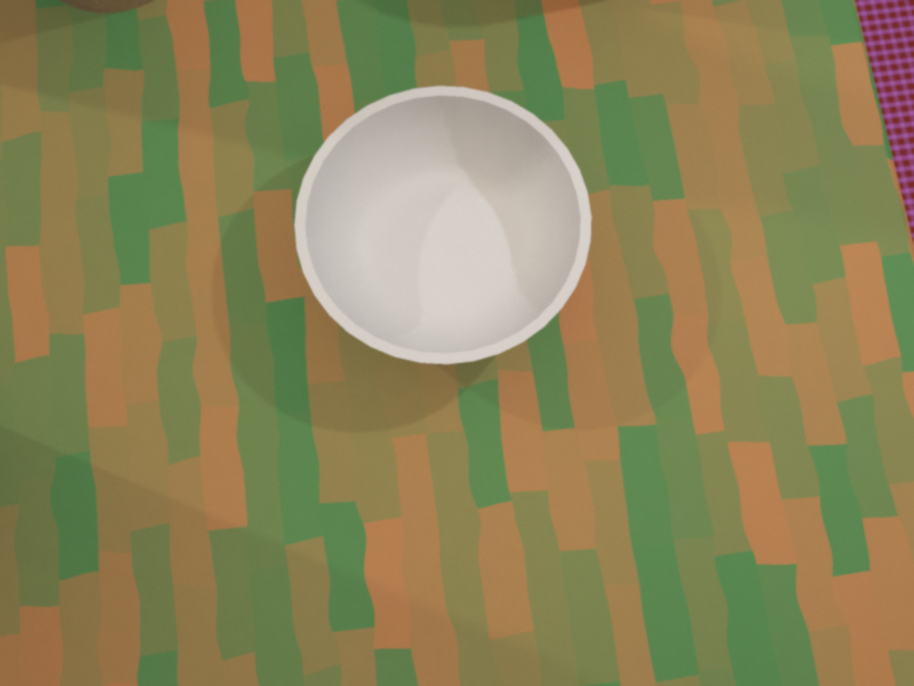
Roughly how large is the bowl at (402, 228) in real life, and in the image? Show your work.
Real span ≈ 8.3 cm
Edge pixels: (296, 241), (589, 208)
Span in pixels = √((589 - 296)² + (241 - 208)²) = 295 px
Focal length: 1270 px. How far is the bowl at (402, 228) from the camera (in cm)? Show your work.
Distance from the camera = focal length × real span / span in pixels = 1270 × 8.3 / 295 = 35.7 cm
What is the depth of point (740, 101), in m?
0.396
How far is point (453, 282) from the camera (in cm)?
37.6
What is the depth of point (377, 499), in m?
0.362
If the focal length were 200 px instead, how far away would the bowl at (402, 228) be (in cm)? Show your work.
Distance from the camera = focal length × real span / span in pixels = 200 × 8.3 / 295 = 5.6 cm
